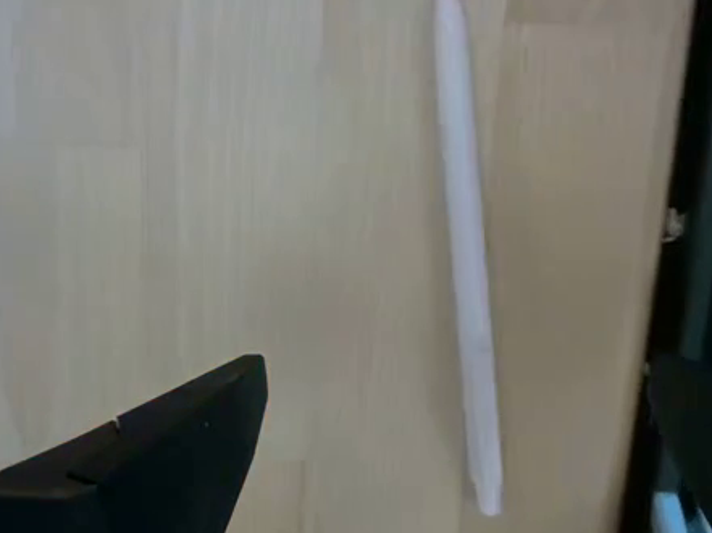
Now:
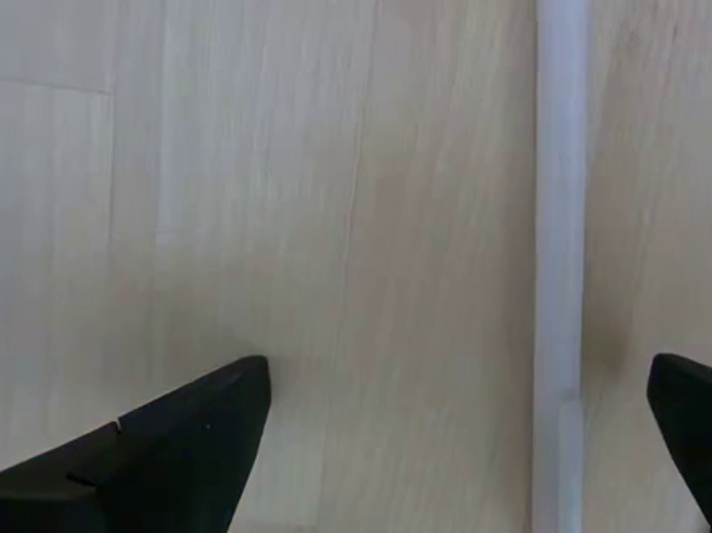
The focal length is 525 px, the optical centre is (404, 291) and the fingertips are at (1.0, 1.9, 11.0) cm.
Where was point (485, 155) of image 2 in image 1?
[407, 182]
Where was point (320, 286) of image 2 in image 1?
[295, 289]
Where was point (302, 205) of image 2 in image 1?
[279, 231]
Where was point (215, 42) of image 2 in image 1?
[211, 119]
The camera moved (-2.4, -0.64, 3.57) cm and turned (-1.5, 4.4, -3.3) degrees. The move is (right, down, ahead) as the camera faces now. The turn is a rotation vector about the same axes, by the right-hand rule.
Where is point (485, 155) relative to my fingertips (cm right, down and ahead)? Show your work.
In image 1: (407, 182)
Lens distortion: small
With the camera's turn undone = (407, 182) rotated by (1.5, -4.4, 3.3) degrees = (373, 167)
Disparity in x = 373 - 485 = -112 px
Pixels from centre = 373 - 404 = -31 px
Depth = (focal length · move right - pixels from centre · move ahead) / disparity = (525 · (-2.4) - (-31) · 3.57) / (-112) = (-1260 - (-110.67)) / (-112) = -1149.33 / (-112) = 10.3 cm
Right of the camera = (x - centre x) · depth / focal length = (485 - 404) · 10.3 / 525 = 1.6 cm
Down from the camera = (y - centre y) · depth / focal length = (155 - 291) · 10.3 / 525 = -2.7 cm
From the fingertips = (right, down, depth) - fingertips = (1.6, -2.7, 10.3) - (1.0, 1.9, 11.0) = (0.6, -4.6, -0.7) cm
If I closed now, would that point be between the fingertips? no
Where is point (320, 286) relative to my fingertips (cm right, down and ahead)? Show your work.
In image 1: (295, 289)
Lens distortion: small
With the camera's turn undone = (295, 289) rotated by (1.5, -4.4, 3.3) degrees = (253, 268)
Disparity in x = 253 - 320 = -67 px
Pixels from centre = 253 - 404 = -151 px
Depth = (focal length · move right - pixels from centre · move ahead) / disparity = (525 · (-2.4) - (-151) · 3.57) / (-67) = (-1260 - (-539.07)) / (-67) = -720.93 / (-67) = 10.8 cm
Right of the camera = (x - centre x) · depth / focal length = (320 - 404) · 10.8 / 525 = -1.7 cm
Down from the camera = (y - centre y) · depth / focal length = (286 - 291) · 10.8 / 525 = -0.1 cm
From the fingertips = (right, down, depth) - fingertips = (-1.7, -0.1, 10.8) - (1.0, 1.9, 11.0) = (-2.7, -2.0, -0.2) cm
If I closed now, would that point be between the fingertips? no
